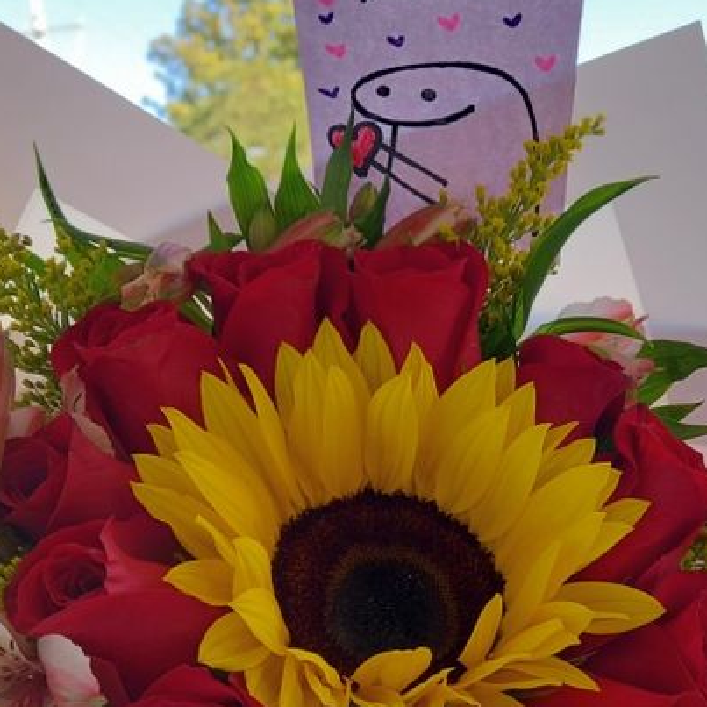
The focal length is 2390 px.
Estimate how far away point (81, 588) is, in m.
0.821
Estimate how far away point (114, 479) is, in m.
0.837
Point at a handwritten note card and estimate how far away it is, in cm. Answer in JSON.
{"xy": [437, 48], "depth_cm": 97.5}
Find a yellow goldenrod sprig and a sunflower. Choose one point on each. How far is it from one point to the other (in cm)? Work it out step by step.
Yellow goldenrod sprig: pixel (9, 278), depth ≈ 90.5 cm
Sunflower: pixel (388, 535), depth ≈ 85.8 cm
Difference across the image ≈ 17.5 cm
Depth difference = 90.5 - 85.8 = 4.7 cm
Distance = √(difference across the image² + depth difference²) = √(17.5² + 4.7²) = 18.1 cm
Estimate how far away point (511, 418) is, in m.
0.849
